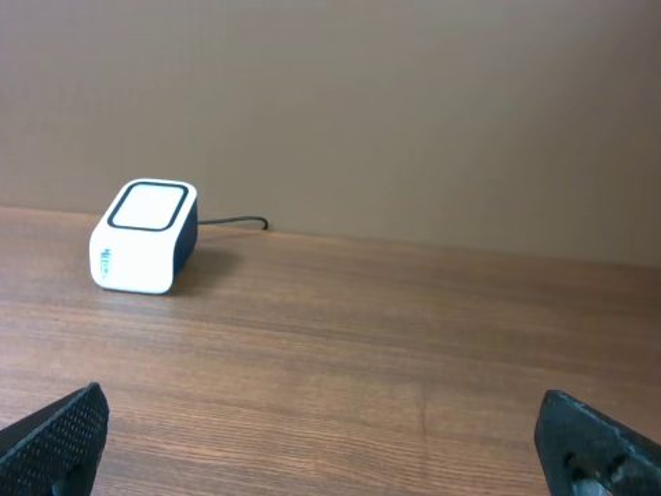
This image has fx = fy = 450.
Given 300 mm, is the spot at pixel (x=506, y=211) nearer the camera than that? nope
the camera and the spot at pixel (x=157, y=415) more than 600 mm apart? nope
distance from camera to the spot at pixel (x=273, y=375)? 374 mm
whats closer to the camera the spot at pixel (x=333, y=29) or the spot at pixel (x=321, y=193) the spot at pixel (x=333, y=29)
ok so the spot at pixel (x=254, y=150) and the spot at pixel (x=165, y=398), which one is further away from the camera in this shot the spot at pixel (x=254, y=150)
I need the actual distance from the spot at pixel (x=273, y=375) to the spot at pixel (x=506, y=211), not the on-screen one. 405 mm
